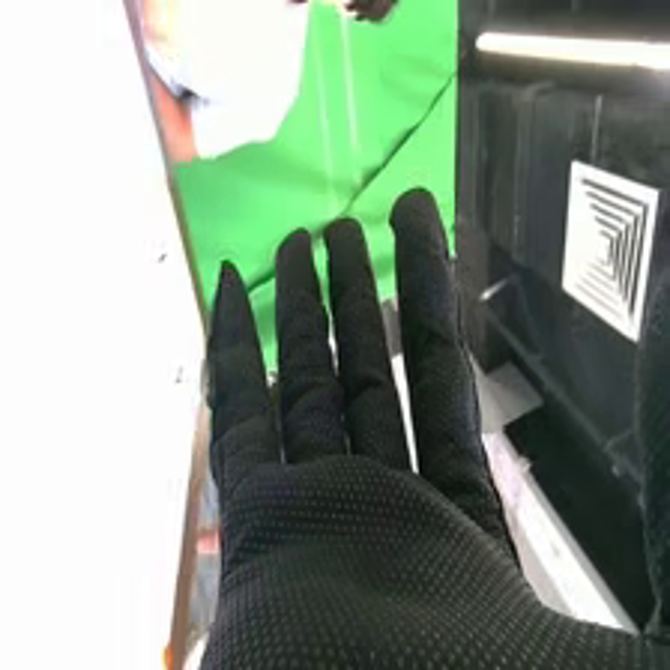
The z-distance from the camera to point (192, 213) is 1.41 m.
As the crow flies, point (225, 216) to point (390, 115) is 0.78 m.
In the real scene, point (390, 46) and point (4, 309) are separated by 1.54 m, point to point.
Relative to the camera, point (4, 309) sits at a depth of 0.17 m.
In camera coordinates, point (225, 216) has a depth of 1.46 m.
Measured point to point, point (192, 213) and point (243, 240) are 0.22 m apart.
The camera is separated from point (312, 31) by 1.38 m.
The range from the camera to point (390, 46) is 1.48 m.
